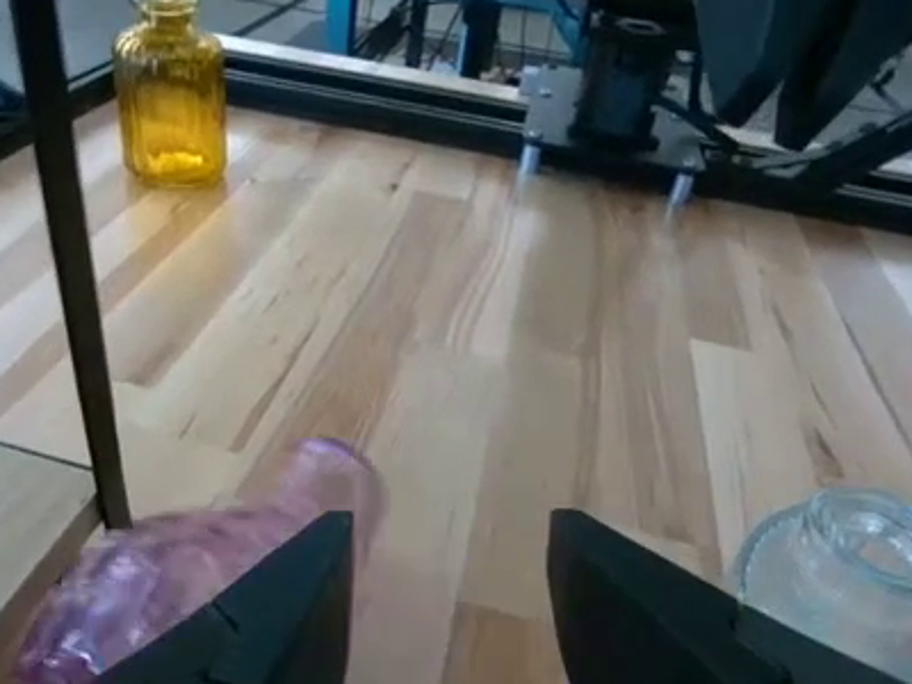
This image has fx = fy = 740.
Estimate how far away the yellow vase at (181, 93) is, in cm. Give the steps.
Physical size ≈ 6.1 cm
Endpoints: (117, 93), (224, 93)
Size in the image = 224 − 117 = 107 px
Distance from the camera = focal length × physical size ÷ size in the image = 740 × 6.1 ÷ 107 = 42.2 cm
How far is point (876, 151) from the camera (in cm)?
48.4
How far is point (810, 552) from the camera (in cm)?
16.3
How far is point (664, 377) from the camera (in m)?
0.343
